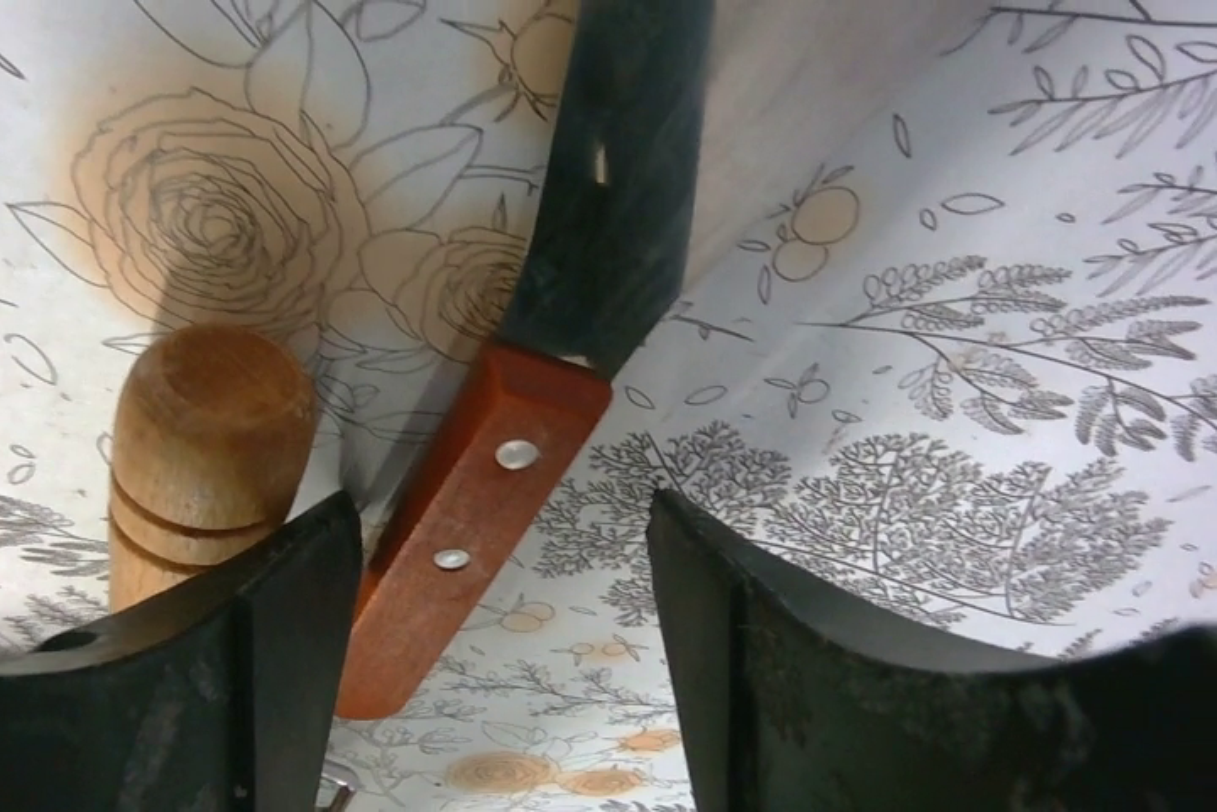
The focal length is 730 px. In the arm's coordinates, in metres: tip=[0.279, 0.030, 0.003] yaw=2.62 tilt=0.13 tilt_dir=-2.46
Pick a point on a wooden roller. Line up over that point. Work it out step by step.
Wooden roller: at (213, 427)
Going straight down, the gripper lands at: (503, 504)
Error right in the image ≈ -0.040 m
Error up in the image ≈ 0.046 m
Image right, in the arm's axes = (cos(yaw), sin(yaw)) = (cos(2.62), sin(2.62)) = (-0.867, 0.498)
Image up, in the arm's axes = (-sin(yaw), cos(yaw)) = (-0.498, -0.867)
Move = error right × image right + error up × image up = -0.040 × (-0.867, 0.498) + 0.046 × (-0.498, -0.867) = (0.012, -0.060) m
Target = tip + move = (0.279, 0.030) + (0.012, -0.060) = (0.291, -0.030) m
Length of the move = √(0.012² + (-0.060)²) = 0.061 m
Already lined up (within 0.02 m)? 0.061 ≥ 0.02, so no
